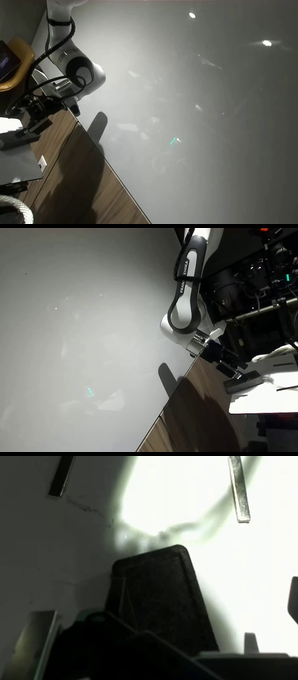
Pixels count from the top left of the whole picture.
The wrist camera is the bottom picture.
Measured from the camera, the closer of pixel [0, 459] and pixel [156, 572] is pixel [156, 572].
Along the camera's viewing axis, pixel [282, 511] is 228 mm out.
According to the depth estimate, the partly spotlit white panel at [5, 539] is 217 mm from the camera.
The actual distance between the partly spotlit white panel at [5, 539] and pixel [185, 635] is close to 143 mm.
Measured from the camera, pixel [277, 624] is 207 mm away.
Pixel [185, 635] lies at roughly 189 mm from the camera.
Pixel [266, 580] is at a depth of 215 mm.
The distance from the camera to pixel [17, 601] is 206 mm.
